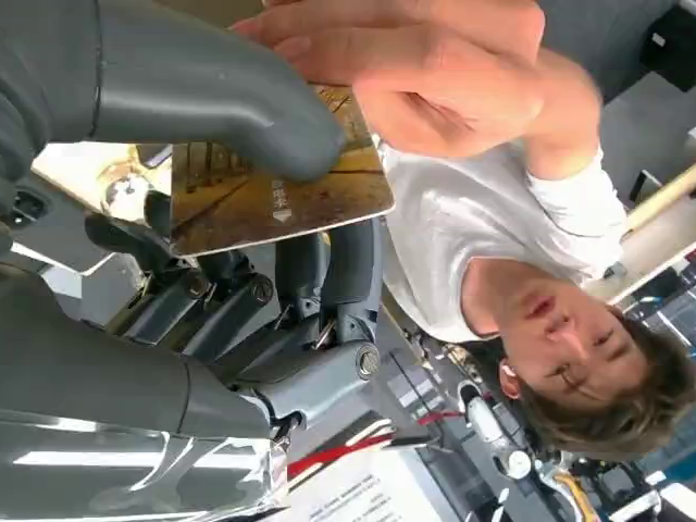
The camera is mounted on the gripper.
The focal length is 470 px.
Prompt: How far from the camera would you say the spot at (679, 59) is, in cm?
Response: Around 241 cm

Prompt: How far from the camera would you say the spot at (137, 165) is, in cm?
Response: Around 50 cm

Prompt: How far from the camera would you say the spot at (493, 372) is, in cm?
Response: Around 188 cm

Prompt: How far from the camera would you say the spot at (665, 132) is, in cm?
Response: Around 250 cm

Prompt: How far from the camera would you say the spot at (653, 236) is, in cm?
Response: Around 256 cm

